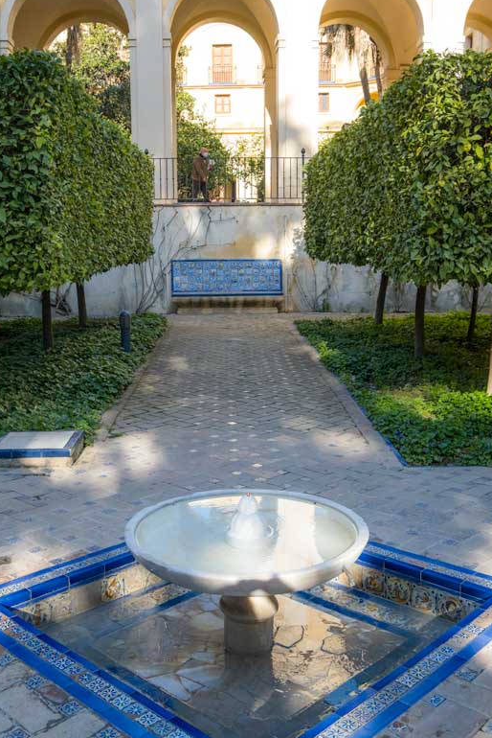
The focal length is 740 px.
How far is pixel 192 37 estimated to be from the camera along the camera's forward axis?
1737 inches

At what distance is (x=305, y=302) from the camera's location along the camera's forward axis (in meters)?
18.6

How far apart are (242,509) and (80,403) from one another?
5.51 m

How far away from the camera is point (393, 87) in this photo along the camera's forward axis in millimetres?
9377

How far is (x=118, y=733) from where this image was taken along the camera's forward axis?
2.81 metres

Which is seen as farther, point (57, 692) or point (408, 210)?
point (408, 210)

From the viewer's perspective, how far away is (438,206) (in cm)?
790

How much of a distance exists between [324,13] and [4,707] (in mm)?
23349

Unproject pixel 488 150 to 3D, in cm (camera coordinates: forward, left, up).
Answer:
(786, -254, 228)

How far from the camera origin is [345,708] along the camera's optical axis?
3005 millimetres

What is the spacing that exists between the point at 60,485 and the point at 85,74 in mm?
29593

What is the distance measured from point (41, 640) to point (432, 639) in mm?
1932

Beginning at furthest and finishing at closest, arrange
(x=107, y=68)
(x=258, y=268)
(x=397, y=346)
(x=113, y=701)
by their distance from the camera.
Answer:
1. (x=107, y=68)
2. (x=258, y=268)
3. (x=397, y=346)
4. (x=113, y=701)

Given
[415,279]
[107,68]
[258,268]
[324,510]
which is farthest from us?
[107,68]

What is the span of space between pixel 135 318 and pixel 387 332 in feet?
18.0

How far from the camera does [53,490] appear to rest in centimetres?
596

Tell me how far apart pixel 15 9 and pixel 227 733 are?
19.8 m

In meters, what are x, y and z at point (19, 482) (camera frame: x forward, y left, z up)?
(6.20, 1.89, -0.95)

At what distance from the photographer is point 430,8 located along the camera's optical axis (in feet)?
62.6

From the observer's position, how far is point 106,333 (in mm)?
14255

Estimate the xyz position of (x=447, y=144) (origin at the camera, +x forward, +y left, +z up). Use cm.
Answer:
(801, -215, 240)

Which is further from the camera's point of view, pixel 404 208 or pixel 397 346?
pixel 397 346
